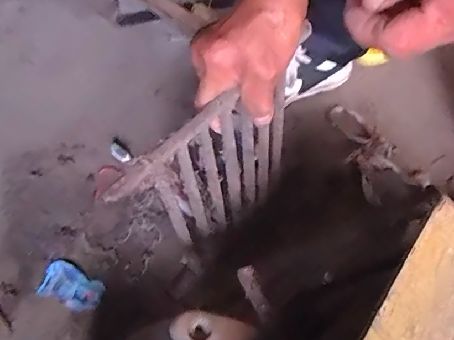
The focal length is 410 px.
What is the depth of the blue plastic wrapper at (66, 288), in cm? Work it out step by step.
Edges: (44, 273), (100, 299)
Actual size ~ 7.3 cm
Size in the image = sqrt((100 - 44)**2 + (299 - 273)**2) = 62 px
Distance from the camera = focal length * actual size / size in the image = 410 * 7.3 / 62 = 48.3 cm
